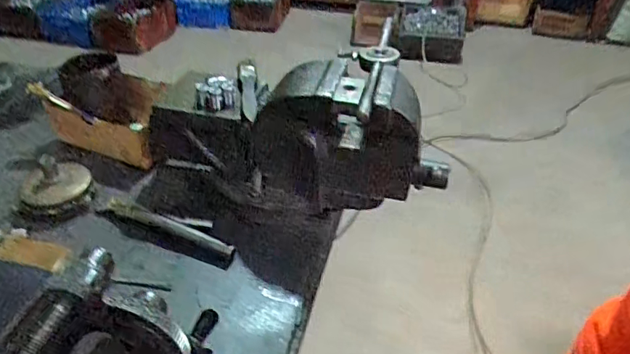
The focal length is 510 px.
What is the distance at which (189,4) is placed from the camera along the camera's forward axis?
7.891 feet

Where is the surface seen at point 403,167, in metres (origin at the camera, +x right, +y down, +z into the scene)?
(0.097, -0.011, 0.555)

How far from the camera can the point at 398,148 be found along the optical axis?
53.2 cm

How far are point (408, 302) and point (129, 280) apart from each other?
0.921m

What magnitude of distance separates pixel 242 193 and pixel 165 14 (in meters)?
2.193

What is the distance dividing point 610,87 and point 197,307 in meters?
2.273

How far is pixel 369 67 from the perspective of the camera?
58.0 cm

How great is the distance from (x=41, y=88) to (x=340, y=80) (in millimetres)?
377

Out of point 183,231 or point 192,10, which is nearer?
point 183,231

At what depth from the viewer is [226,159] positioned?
1.812 feet

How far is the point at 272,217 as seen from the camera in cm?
57.5

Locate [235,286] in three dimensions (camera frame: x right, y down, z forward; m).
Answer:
(-0.076, 0.104, 0.486)

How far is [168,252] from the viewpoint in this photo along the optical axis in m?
0.512

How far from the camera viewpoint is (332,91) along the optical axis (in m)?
0.494

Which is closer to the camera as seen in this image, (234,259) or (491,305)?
(234,259)

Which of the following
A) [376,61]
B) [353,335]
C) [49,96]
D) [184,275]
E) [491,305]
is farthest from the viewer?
[491,305]

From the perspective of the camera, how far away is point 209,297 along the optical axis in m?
0.474

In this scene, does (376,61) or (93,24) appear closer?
(376,61)

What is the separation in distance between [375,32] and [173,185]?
5.609ft

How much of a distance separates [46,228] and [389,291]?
2.977 feet

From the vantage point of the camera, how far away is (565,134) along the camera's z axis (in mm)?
2058

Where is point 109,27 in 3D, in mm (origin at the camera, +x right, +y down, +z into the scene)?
(-985, -714, 2432)

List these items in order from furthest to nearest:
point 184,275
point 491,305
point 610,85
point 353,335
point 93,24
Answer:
point 93,24
point 610,85
point 491,305
point 353,335
point 184,275
